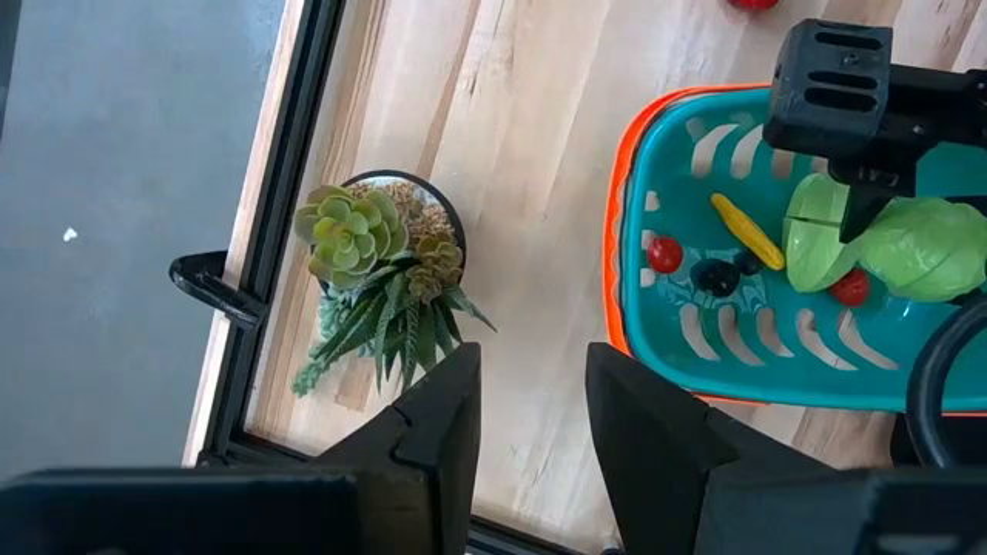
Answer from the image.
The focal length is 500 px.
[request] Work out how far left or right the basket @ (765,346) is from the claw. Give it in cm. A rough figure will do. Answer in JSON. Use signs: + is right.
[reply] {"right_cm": 17}
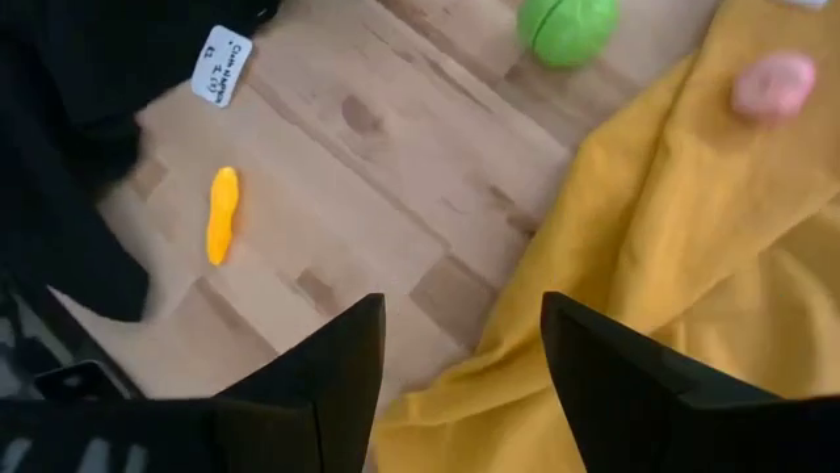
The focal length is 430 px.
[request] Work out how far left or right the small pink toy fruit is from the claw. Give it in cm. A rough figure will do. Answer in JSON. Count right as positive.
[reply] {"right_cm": 15}
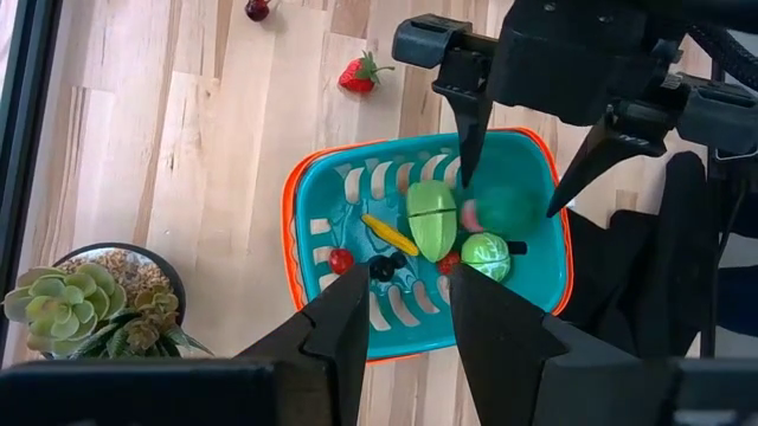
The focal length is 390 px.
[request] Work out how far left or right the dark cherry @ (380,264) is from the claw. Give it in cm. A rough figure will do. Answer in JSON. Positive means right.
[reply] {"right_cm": -1}
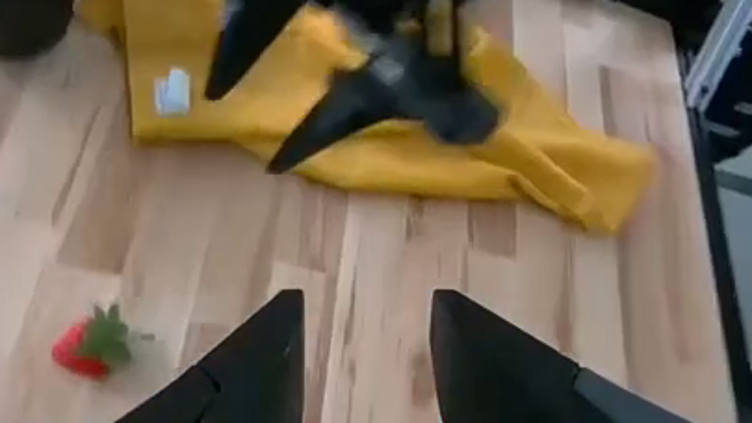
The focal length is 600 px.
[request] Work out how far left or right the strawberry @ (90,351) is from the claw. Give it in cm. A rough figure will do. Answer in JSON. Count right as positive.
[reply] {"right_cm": -13}
